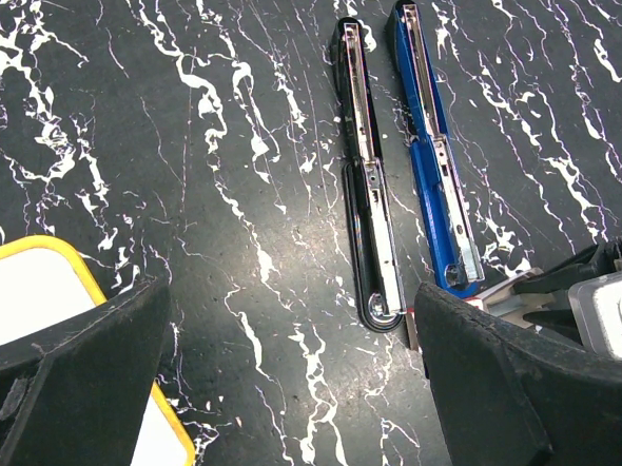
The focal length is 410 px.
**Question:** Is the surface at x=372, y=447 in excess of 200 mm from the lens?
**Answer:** Yes

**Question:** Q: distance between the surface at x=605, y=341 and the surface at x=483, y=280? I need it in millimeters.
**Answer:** Just about 170 mm.

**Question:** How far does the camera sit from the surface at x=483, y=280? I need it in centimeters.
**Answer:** 39.7 cm.

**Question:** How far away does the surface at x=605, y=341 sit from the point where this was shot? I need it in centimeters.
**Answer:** It's about 22.7 cm away.

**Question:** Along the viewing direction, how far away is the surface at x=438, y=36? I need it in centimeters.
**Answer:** Around 43.3 cm.

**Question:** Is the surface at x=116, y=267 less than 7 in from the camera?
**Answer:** No

